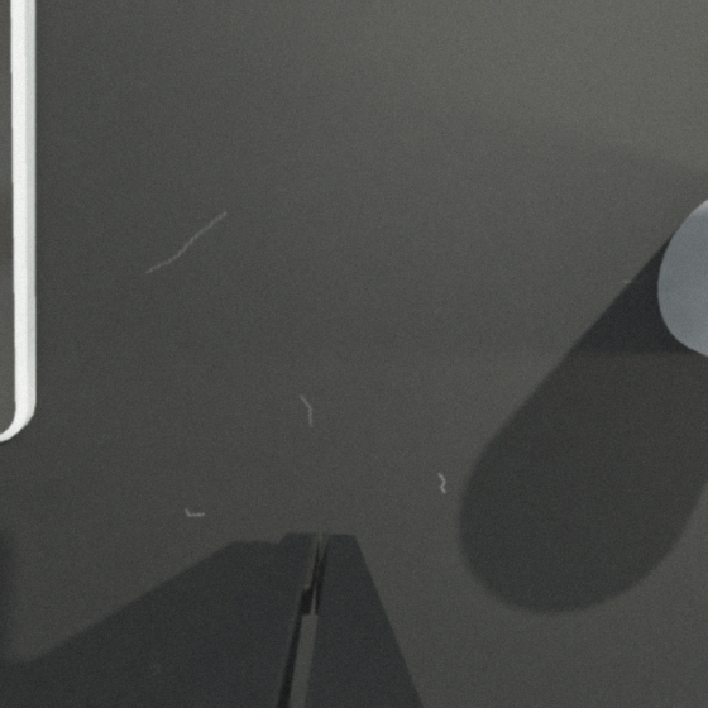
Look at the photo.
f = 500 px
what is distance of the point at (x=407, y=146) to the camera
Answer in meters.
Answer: 0.140 meters
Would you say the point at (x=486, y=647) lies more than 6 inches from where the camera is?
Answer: Yes
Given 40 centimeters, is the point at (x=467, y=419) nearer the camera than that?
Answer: Yes
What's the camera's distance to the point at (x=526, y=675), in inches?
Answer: 7.9 inches
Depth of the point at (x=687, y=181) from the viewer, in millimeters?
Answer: 156 millimeters
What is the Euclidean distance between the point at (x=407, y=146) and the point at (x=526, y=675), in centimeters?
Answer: 20.3 centimeters
